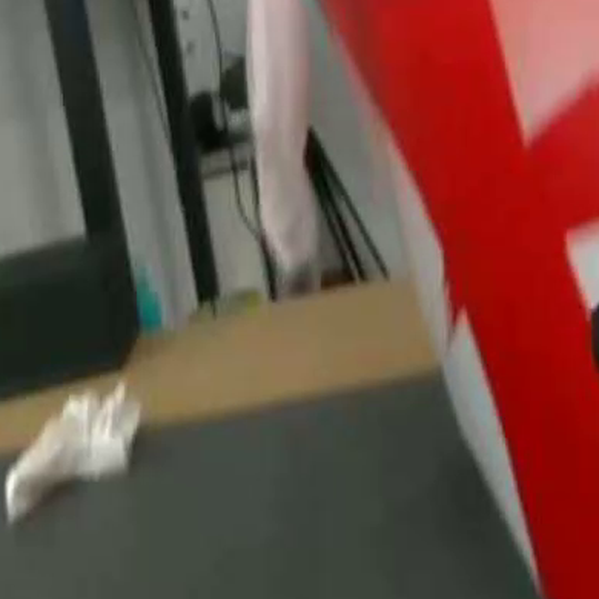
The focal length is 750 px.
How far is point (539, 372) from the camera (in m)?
0.203
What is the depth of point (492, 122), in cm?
19.3
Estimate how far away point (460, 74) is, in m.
0.199
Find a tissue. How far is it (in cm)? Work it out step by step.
Pixel: (76, 450)
Edge pixels: (7, 476), (141, 414)
Span in pixels = √((141 - 7)² + (476 - 414)²) = 148 px
Actual span ≈ 9.7 cm
Depth = focal length · actual span / span in pixels = 750 · 9.7 / 148 = 49.2 cm
